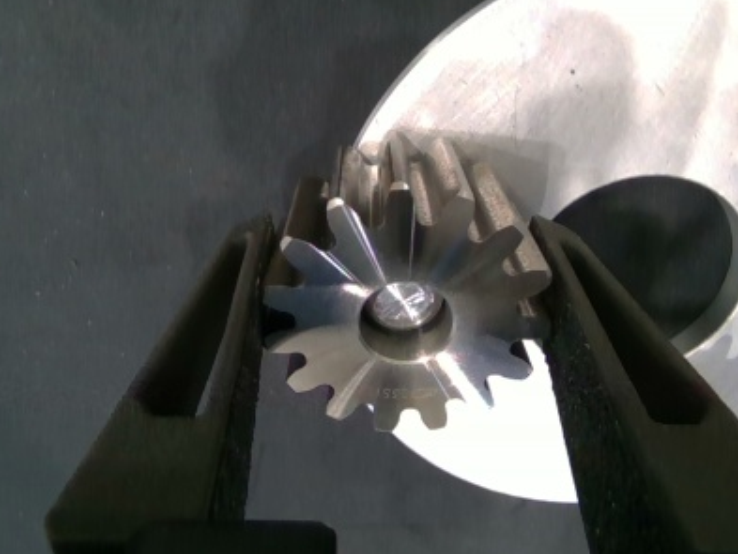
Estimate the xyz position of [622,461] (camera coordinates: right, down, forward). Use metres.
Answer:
(0.032, 0.023, 0.079)

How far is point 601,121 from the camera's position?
0.119m

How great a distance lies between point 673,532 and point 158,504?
0.056 meters

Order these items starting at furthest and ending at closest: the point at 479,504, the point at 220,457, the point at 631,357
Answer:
the point at 479,504 > the point at 631,357 > the point at 220,457

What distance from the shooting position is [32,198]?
13.5 cm

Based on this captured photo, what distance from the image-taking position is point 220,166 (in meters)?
0.133

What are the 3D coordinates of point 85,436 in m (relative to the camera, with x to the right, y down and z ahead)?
(-0.080, 0.045, 0.170)

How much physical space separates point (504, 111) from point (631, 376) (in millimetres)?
55

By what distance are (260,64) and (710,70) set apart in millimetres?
87

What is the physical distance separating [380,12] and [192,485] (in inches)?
3.64

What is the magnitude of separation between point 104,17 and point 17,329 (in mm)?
83

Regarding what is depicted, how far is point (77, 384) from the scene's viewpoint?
0.161 meters

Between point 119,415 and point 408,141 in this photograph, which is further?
point 408,141

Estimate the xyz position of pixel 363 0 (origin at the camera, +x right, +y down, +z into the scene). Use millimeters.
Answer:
(-1, -54, 117)

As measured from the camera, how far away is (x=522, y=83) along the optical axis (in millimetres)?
115

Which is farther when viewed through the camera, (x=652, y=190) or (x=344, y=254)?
(x=652, y=190)

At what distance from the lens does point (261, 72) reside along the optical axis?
0.123 metres

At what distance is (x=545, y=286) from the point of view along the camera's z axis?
0.105 m

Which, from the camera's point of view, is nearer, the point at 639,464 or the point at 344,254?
the point at 639,464

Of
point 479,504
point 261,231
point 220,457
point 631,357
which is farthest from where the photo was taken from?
point 479,504

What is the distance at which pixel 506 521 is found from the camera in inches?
7.41

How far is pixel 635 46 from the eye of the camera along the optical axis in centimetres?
11.3

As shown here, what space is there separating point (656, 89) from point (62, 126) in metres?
0.122
